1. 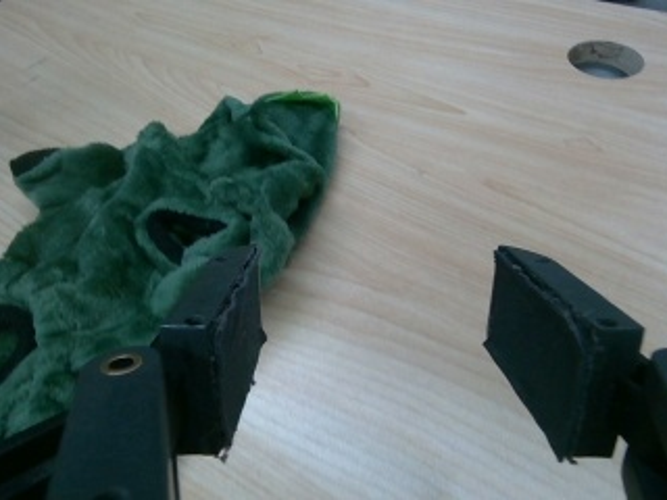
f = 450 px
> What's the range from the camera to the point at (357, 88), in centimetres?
Roughly 31.8 centimeters.
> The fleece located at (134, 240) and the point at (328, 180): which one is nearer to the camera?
Should be the fleece located at (134, 240).
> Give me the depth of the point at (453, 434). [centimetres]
That's 17.4 centimeters.
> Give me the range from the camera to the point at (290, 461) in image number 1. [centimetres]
Depth: 17.3 centimeters.
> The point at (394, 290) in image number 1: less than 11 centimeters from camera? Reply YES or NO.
NO
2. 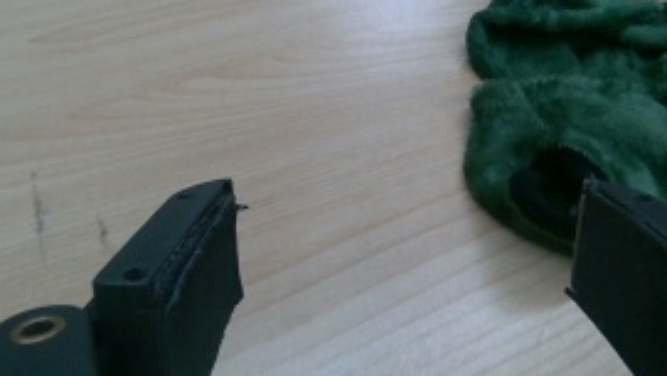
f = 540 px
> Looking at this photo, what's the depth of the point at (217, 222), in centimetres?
The depth is 8.9 centimeters.
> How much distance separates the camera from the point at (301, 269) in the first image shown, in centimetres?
About 22.8 centimeters.
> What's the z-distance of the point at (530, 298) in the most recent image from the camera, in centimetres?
Close to 19.1 centimeters.
